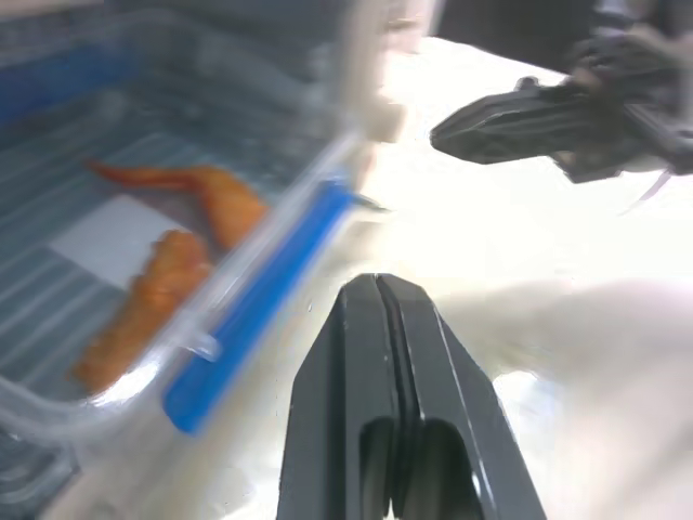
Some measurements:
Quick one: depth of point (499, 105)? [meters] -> 0.213 meters
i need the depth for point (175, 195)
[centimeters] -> 26.9 centimeters
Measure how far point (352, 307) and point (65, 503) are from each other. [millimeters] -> 121 millimeters
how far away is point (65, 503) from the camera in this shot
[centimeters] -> 12.9 centimeters
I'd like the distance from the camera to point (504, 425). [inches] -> 2.4 inches
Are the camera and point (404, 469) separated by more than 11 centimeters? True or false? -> False
